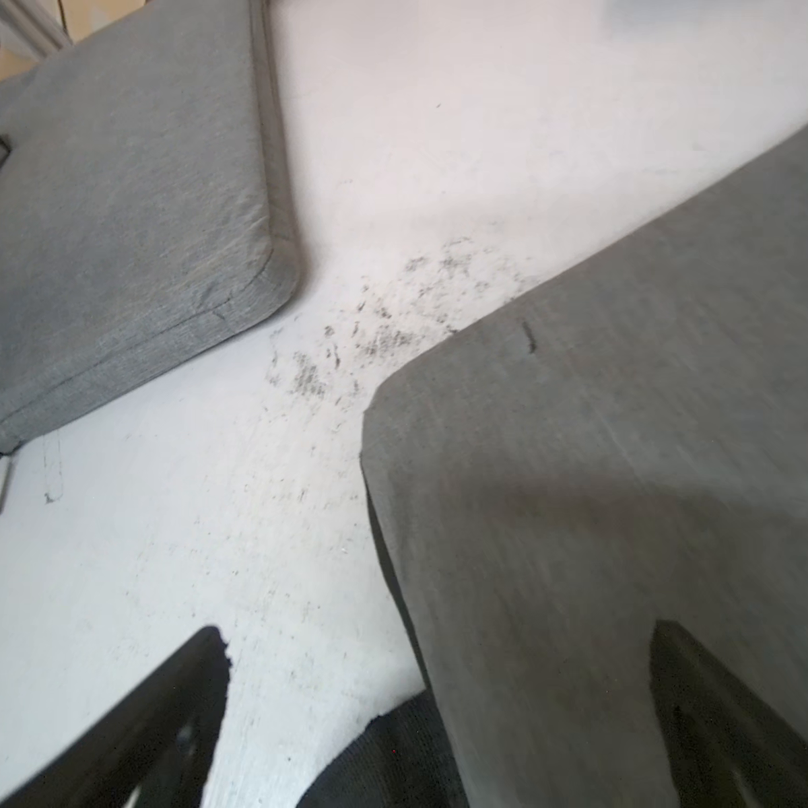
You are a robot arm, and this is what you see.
### how do i move the hand so it points straight at the grey laptop bag seen at 101,248, left/right and up/down
In inches, please. Number only. Count right and down as positive.
[-8.5, -1.5]

### Would the hand remain short of the grey laptop bag seen at 101,248 following a 14 in forward move along its axis? Write 1 for yes and 0 for no.
0

